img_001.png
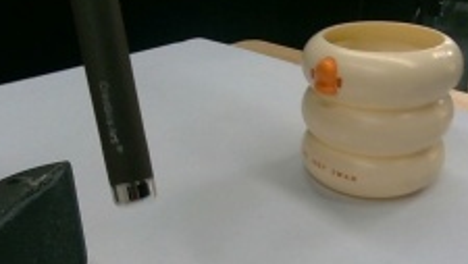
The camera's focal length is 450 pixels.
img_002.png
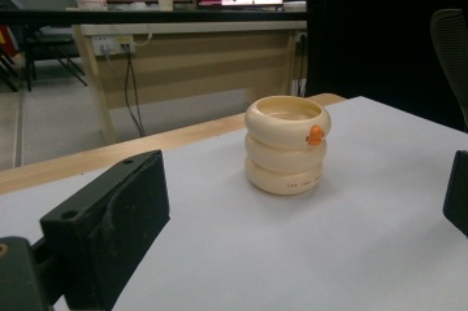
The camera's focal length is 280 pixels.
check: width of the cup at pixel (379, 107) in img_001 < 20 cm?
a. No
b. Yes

b.

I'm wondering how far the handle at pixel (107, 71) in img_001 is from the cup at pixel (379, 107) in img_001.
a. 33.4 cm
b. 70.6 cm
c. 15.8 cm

c.

